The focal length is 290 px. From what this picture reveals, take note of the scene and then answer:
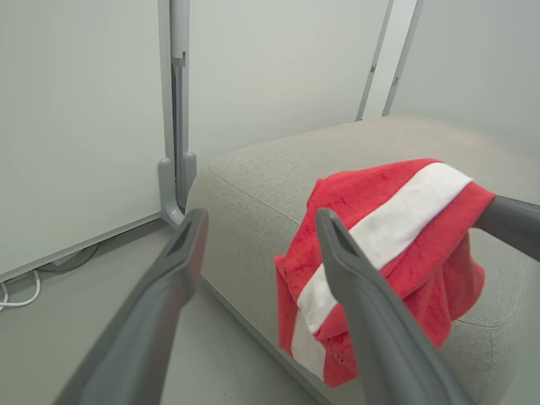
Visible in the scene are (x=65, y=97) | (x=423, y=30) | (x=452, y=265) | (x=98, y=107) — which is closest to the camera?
(x=452, y=265)

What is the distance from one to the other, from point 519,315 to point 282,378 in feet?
1.32

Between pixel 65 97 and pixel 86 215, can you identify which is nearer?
pixel 65 97

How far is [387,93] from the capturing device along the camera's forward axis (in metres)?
1.42

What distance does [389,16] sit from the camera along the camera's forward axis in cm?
126.0

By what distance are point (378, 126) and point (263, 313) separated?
0.60 metres

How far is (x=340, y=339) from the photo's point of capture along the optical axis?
0.534 ft

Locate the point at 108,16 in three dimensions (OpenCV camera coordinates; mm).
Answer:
(-306, -355, 518)

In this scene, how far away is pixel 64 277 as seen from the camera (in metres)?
0.68

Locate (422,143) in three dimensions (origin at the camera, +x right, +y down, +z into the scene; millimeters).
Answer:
(366, -142, 669)

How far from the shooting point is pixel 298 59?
96.0 centimetres

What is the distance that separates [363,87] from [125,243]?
127.9cm

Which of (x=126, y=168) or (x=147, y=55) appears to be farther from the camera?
(x=126, y=168)

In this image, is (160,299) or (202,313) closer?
(160,299)

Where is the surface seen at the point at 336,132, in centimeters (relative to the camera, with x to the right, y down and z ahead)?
(16.7, -17.3, 70.1)

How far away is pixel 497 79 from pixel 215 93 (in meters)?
1.11

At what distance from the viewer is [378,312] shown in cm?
6.2

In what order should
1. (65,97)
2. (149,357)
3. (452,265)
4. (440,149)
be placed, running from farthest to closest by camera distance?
(440,149) > (65,97) > (452,265) > (149,357)

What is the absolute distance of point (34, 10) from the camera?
43.5 centimetres

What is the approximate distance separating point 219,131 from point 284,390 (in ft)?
2.22

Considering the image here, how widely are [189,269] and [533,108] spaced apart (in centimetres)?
144.6

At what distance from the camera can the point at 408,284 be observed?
0.14m

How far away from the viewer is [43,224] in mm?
590
